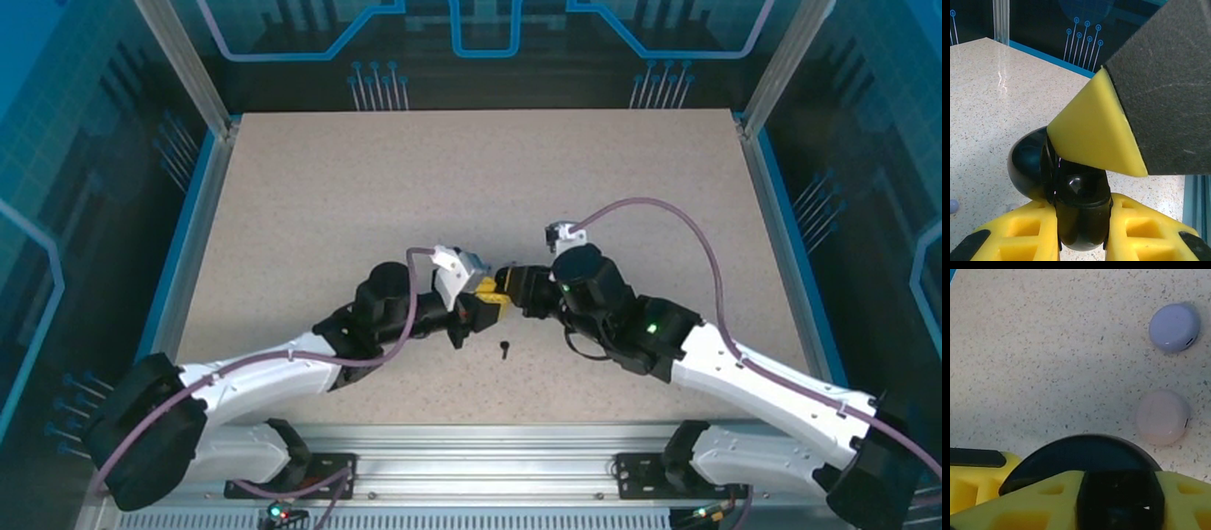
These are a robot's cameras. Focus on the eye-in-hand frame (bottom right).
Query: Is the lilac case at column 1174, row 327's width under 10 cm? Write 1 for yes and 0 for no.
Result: 1
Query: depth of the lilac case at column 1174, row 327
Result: 33.7 cm.
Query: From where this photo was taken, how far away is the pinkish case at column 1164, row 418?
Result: 30.6 cm.
